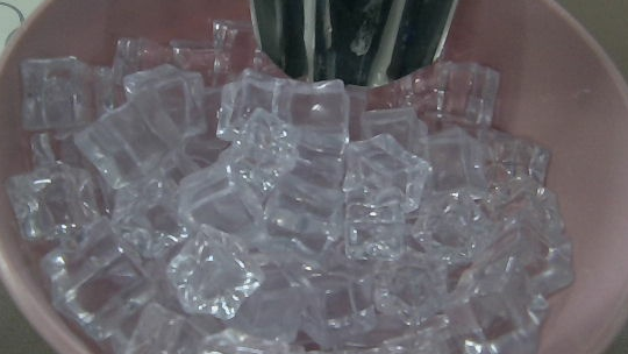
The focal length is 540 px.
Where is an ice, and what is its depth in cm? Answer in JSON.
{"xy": [214, 275], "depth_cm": 16.2}
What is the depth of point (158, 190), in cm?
17.5
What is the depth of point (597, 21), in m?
0.346
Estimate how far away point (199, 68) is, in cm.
22.8
